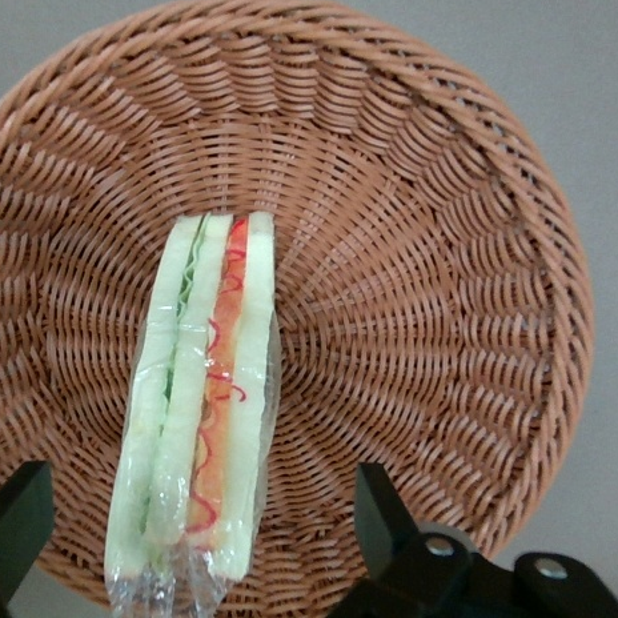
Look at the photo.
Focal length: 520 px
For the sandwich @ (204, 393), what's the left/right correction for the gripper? left 0.1 inches
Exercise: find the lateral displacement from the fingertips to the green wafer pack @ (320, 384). I can't tell, because I don't see any green wafer pack.
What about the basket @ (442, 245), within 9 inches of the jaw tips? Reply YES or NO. YES
